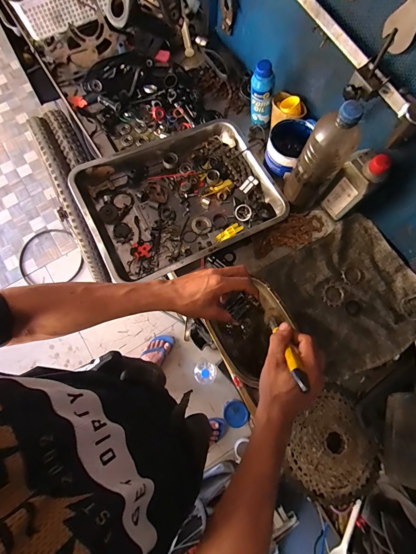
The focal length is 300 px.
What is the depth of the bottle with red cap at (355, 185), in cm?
58.9
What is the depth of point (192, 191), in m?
0.613
